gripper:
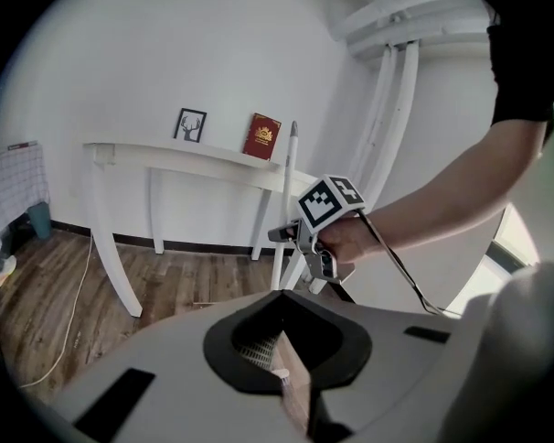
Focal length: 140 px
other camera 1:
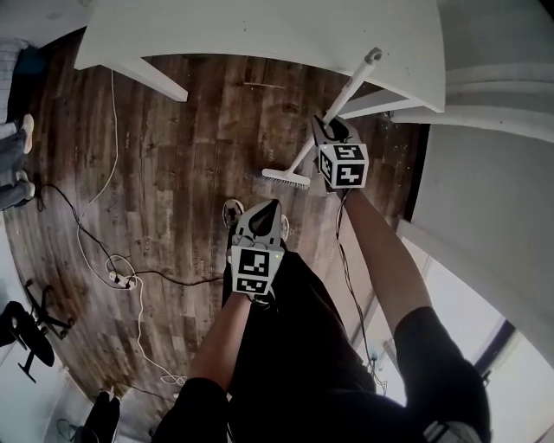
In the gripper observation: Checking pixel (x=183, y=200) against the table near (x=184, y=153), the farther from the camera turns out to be pixel (x=183, y=200).
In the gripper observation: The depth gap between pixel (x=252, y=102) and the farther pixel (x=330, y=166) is 14.4 inches.
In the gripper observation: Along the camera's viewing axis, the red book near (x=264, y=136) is 28.9 inches out.
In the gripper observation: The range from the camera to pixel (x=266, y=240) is 43.0 inches.
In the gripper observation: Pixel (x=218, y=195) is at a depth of 32.8 inches.
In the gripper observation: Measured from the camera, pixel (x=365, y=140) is 26.1 inches away.
